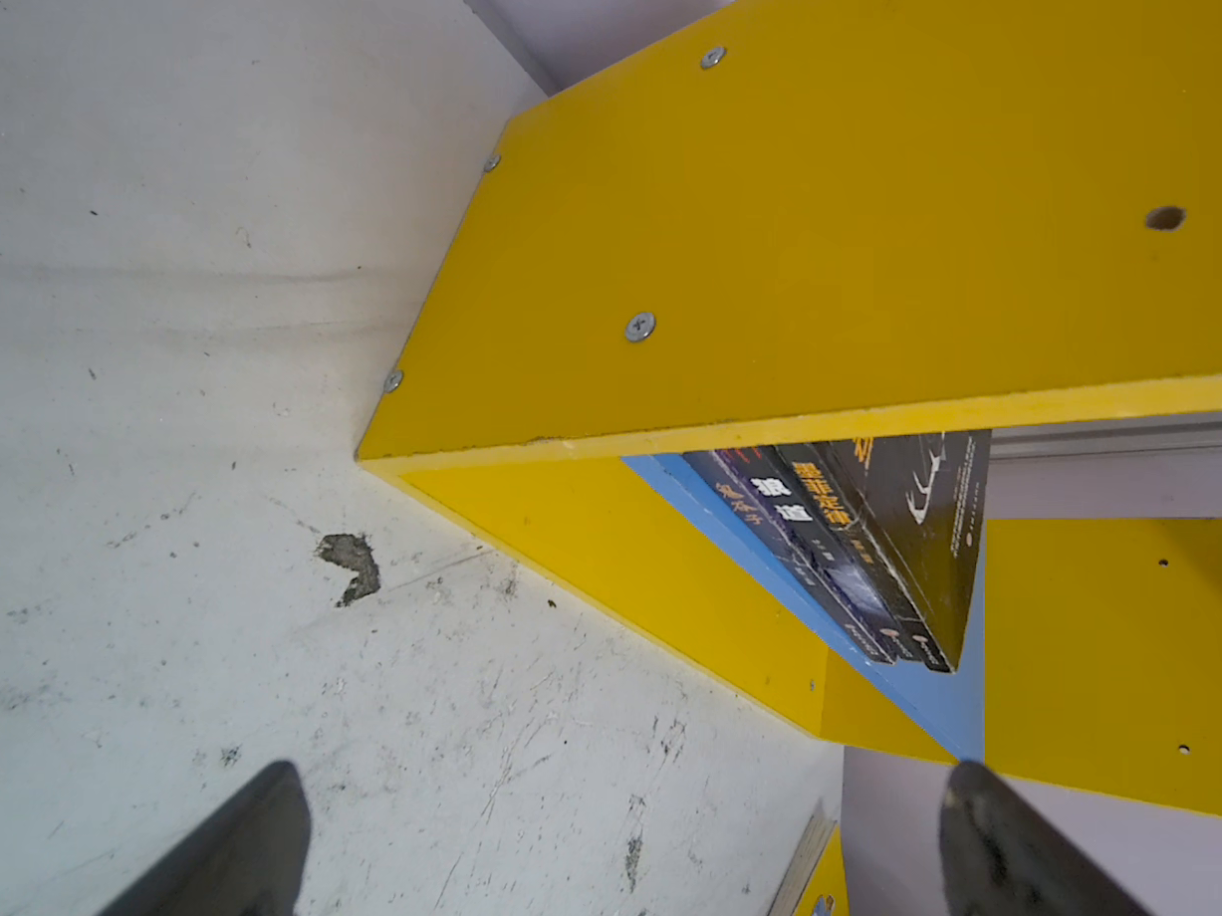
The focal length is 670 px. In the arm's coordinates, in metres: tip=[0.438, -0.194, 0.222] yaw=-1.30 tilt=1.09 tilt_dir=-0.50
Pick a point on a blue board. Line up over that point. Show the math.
Blue board: at (939, 701)
Where the gripper would land: (109, 689)
Gap right in the picture ≈ 0.425 m
Gap up in the picture ≈ -0.042 m
Picture right, in the arm's axes = (cos(yaw), sin(yaw)) = (cos(-1.30), sin(-1.30)) = (0.267, -0.964)
Picture up, in the arm's axes = (-sin(yaw), cos(yaw)) = (0.964, 0.267)
Move = gap right × picture right + gap up × picture up = 0.425 × (0.267, -0.964) + (-0.042) × (0.964, 0.267) = (0.073, -0.421) m
New position = tip + move = (0.438, -0.194) + (0.073, -0.421) = (0.511, -0.615) m
Length of the move = √(0.073² + (-0.421)²) = 0.427 m
Lined up already (within 0.02 m)? 0.427 ≥ 0.02, so no
